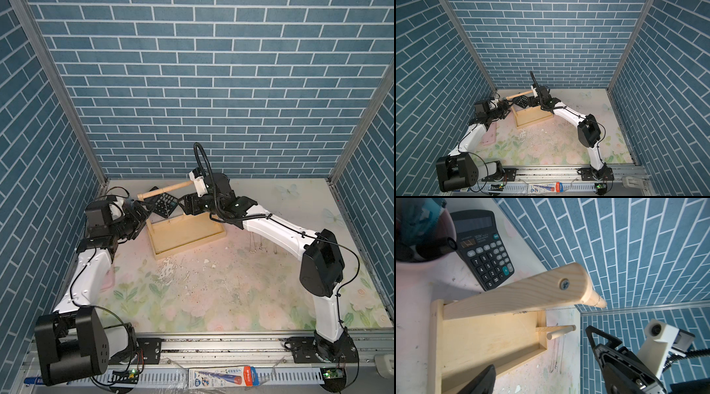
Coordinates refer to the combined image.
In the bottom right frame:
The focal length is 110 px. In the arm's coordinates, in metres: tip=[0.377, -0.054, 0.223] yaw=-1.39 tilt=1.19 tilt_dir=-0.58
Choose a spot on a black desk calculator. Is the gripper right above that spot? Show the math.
Black desk calculator: at (484, 253)
Where the gripper would land: (449, 350)
Offset right in the image ≈ 0.019 m
Offset up in the image ≈ 0.193 m
Image right, in the arm's axes = (cos(yaw), sin(yaw)) = (cos(-1.39), sin(-1.39)) = (0.180, -0.984)
Image up, in the arm's axes = (-sin(yaw), cos(yaw)) = (0.984, 0.180)
Move = offset right · image right + offset up · image up = 0.019 · (0.180, -0.984) + 0.193 · (0.984, 0.180) = (0.193, 0.016) m
New position = tip + move = (0.377, -0.054) + (0.193, 0.016) = (0.570, -0.038) m
Length of the move = √(0.193² + 0.016²) = 0.194 m
Lined up (within 0.02 m)? 0.194 ≥ 0.02, so no
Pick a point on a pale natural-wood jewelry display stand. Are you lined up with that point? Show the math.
Pale natural-wood jewelry display stand: at (480, 343)
Where the gripper would land: (449, 350)
Offset right in the image ≈ 0.054 m
Offset up in the image ≈ 0.008 m
Image right, in the arm's axes = (cos(yaw), sin(yaw)) = (cos(-1.39), sin(-1.39)) = (0.180, -0.984)
Image up, in the arm's axes = (-sin(yaw), cos(yaw)) = (0.984, 0.180)
Move = offset right · image right + offset up · image up = 0.054 · (0.180, -0.984) + 0.008 · (0.984, 0.180) = (0.018, -0.052) m
New position = tip + move = (0.377, -0.054) + (0.018, -0.052) = (0.395, -0.106) m
Length of the move = √(0.018² + (-0.052)²) = 0.055 m
Lined up (within 0.02 m)? 0.055 ≥ 0.02, so no
